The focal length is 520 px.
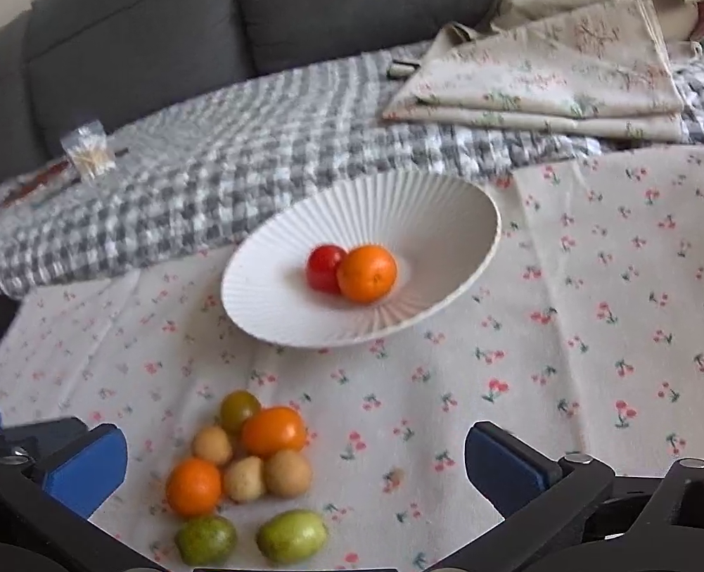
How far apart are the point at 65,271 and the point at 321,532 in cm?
50.5

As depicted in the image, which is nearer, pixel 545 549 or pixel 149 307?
pixel 545 549

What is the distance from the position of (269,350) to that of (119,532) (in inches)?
6.70

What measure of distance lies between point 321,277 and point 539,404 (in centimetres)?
19.0

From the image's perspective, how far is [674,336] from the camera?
0.272 m

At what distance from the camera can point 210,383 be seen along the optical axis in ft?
1.214

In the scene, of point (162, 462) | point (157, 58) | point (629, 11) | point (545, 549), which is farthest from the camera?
point (157, 58)

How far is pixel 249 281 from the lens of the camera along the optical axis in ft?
1.351

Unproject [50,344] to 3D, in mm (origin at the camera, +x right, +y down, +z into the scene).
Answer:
(-324, 62, 497)

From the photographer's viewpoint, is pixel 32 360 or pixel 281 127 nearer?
pixel 32 360

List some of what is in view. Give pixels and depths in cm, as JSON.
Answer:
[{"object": "bowl", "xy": [437, 210], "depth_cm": 42.1}]

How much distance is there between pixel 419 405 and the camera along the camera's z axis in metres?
0.303

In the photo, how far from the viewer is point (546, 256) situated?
14.62 inches

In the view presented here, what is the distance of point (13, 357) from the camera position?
0.500 metres

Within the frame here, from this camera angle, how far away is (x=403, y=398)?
31.2cm

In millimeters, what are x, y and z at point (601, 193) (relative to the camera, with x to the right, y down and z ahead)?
(208, -76, 397)

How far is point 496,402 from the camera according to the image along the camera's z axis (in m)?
0.286

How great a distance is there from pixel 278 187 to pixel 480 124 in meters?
0.211
